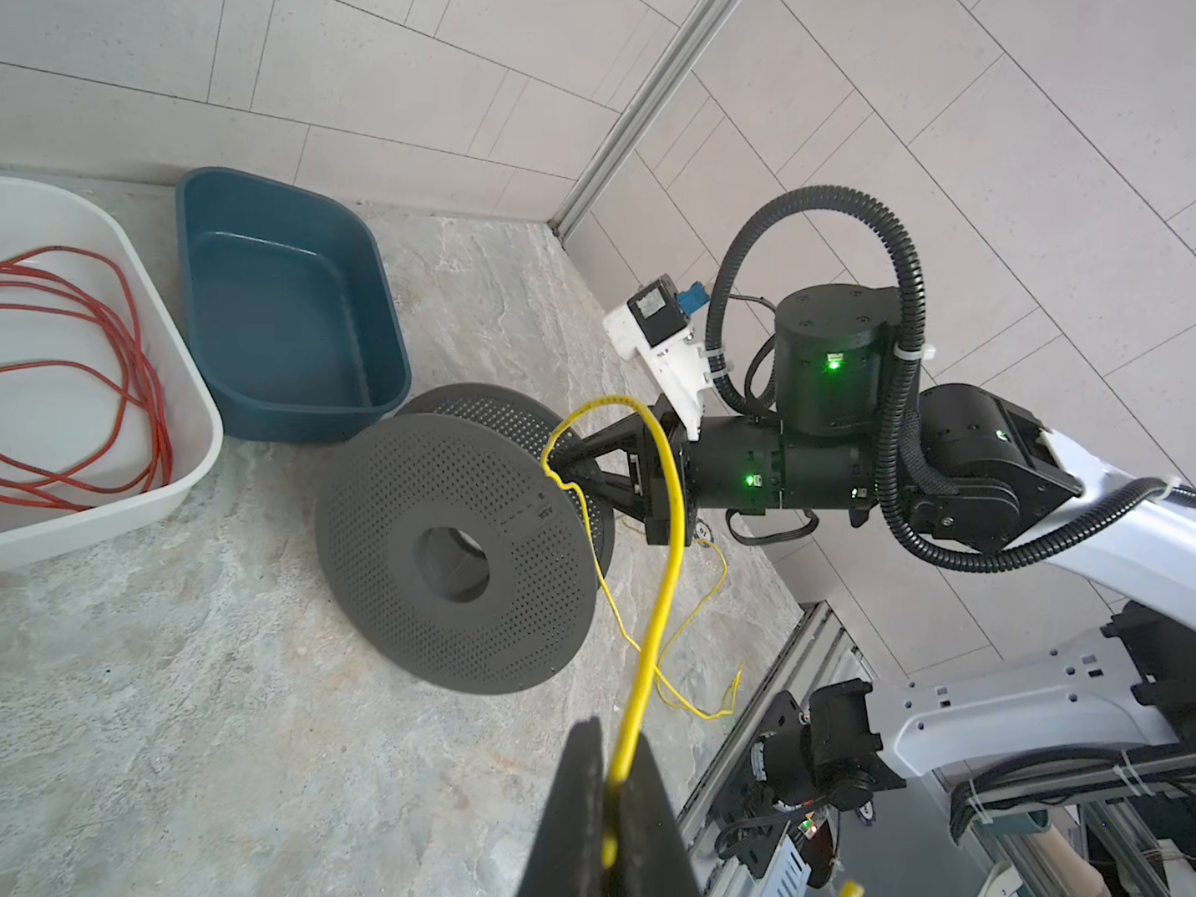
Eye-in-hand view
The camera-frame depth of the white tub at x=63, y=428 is 14.8 inches.
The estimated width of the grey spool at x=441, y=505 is 7.7 inches.
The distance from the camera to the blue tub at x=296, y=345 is 20.5 inches.
